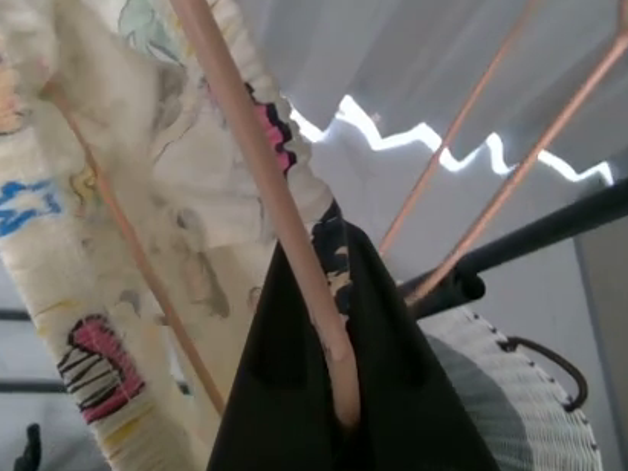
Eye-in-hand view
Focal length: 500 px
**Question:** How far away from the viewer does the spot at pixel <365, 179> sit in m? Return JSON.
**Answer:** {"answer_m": 1.25}

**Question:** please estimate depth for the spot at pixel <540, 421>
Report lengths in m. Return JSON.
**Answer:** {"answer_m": 0.87}

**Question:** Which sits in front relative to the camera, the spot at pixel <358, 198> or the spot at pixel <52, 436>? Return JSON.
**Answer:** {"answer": "spot at pixel <52, 436>"}

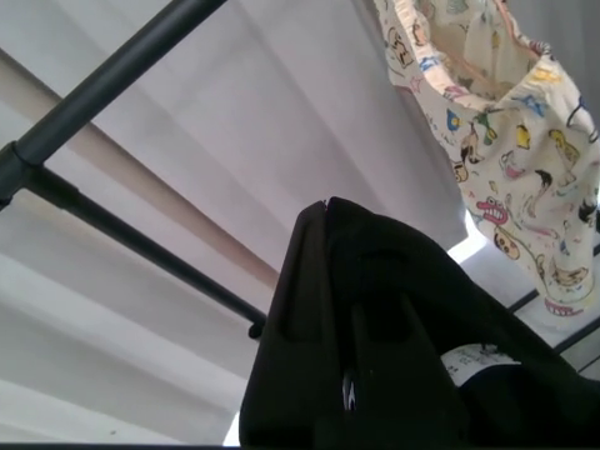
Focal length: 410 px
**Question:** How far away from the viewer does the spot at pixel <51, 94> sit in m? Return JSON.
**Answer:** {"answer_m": 0.72}

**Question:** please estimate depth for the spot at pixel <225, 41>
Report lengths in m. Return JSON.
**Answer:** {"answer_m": 0.79}

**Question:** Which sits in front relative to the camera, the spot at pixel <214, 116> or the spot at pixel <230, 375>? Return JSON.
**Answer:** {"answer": "spot at pixel <214, 116>"}

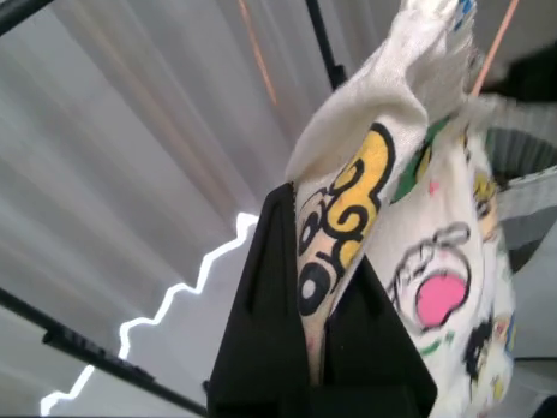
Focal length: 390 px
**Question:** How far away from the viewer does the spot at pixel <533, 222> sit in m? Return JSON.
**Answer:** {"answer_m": 0.94}

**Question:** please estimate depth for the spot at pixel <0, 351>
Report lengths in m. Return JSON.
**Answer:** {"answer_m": 1.12}

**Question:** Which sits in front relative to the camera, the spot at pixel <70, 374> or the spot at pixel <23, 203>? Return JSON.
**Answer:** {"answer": "spot at pixel <23, 203>"}

